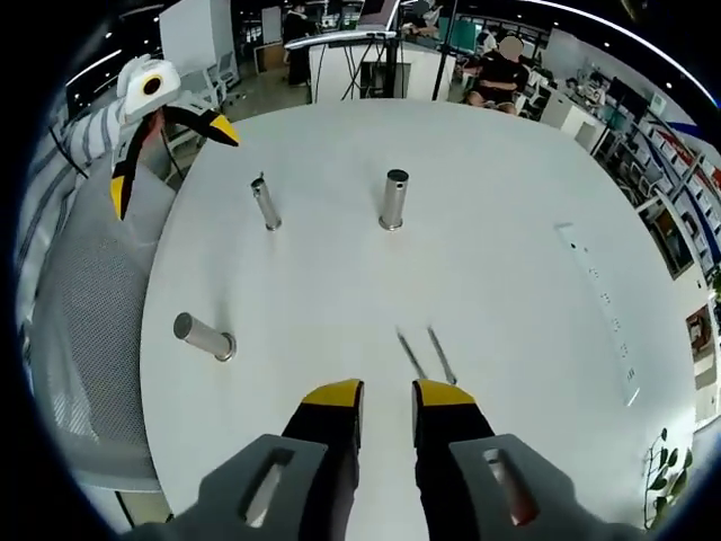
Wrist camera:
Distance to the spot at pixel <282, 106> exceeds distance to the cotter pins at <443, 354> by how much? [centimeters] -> roughly 184.4 cm
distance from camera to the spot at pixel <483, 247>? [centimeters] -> roughly 24.6 cm
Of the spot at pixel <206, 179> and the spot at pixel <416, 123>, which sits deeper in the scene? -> the spot at pixel <416, 123>
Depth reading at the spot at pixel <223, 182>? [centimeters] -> roughly 28.4 cm
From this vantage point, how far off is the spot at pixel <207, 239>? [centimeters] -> roughly 23.1 cm
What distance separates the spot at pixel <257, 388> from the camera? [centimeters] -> roughly 16.3 cm
